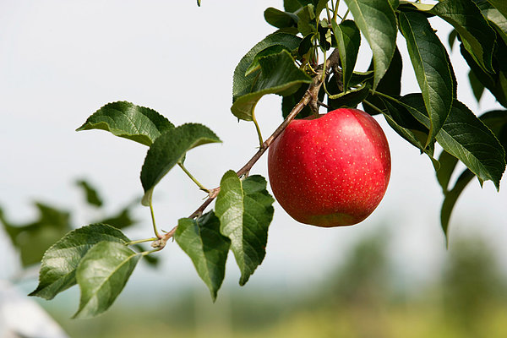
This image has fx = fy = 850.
Q: Camera distance of the red apple? Tell me briefly.
A: The red apple is at a depth of 590 mm.
Q: Looking at the red apple, how wide is it? Tell me briefly.
A: A grasp on the red apple requires a jaw opening of about 81 mm.
Q: I'd like the distance from the camera to the green leaf at (428, 68). Tell me briefly.
A: The green leaf at (428, 68) lies at roughly 527 mm from the camera.
